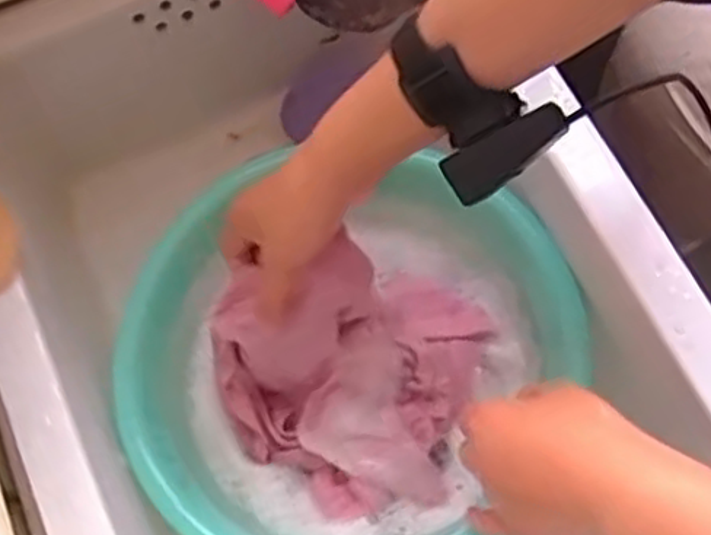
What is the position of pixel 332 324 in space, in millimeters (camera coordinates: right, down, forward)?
(-15, 39, 617)

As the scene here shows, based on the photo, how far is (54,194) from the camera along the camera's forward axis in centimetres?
76.8

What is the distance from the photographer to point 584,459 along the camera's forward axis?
1.441 ft

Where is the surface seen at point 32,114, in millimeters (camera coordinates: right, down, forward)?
(-243, -115, 685)

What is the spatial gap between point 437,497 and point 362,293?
154 millimetres

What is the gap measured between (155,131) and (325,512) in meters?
0.349

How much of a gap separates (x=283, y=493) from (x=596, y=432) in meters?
0.270

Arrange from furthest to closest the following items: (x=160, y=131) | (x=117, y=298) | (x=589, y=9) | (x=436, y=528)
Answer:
(x=117, y=298), (x=160, y=131), (x=436, y=528), (x=589, y=9)

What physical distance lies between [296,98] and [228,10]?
0.331 feet

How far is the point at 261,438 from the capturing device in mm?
657

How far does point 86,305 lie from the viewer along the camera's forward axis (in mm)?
876

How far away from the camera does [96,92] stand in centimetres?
69.8

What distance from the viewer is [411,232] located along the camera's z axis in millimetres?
697

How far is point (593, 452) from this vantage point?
1.445 ft

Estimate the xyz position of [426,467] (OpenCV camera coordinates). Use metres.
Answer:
(0.050, 0.141, 0.631)

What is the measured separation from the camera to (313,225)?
0.526m

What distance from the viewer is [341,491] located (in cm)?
63.6

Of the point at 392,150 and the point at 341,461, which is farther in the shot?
the point at 341,461

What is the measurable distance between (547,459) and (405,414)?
198mm

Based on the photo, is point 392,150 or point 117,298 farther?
point 117,298

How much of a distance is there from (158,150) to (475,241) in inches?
11.54

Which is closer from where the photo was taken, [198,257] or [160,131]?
[198,257]

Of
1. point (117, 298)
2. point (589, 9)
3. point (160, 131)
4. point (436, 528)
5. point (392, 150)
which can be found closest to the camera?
point (589, 9)
